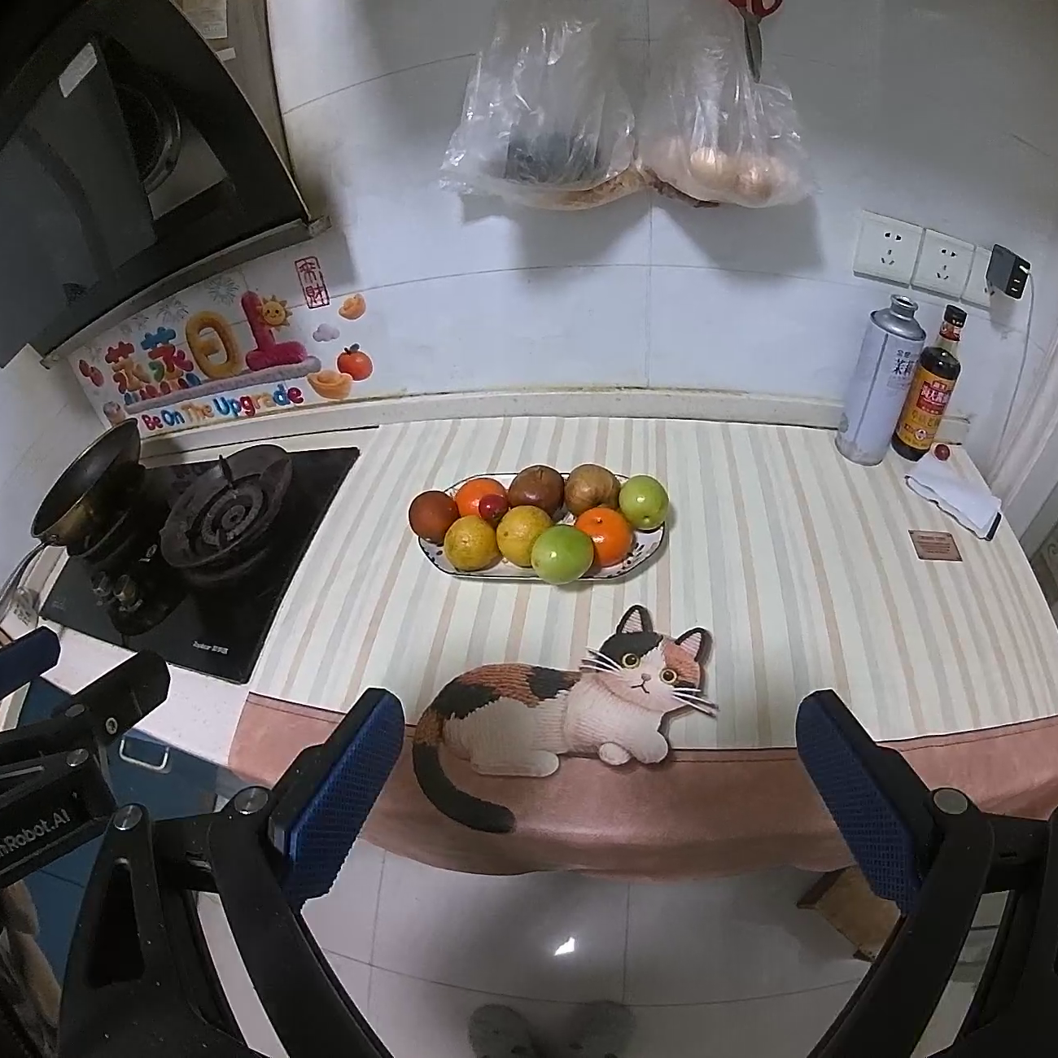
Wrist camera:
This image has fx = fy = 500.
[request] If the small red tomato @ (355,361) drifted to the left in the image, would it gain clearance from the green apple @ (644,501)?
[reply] yes
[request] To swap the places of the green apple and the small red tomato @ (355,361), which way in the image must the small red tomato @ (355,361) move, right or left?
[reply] right
